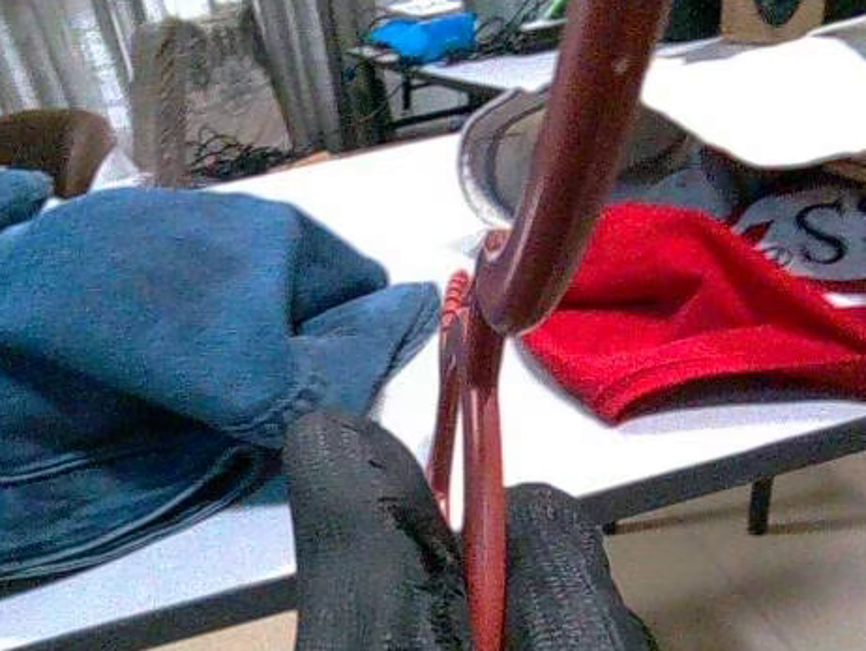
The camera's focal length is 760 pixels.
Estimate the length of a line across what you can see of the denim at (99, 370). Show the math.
True span ≈ 13.1 cm
Opposite edges: (63, 203), (137, 544)
Span in pixels = sqrt((137 - 63)^2 + (544 - 203)^2) = 349 px
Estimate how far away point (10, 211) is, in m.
0.35
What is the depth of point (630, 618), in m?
0.07
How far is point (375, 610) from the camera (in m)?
0.06
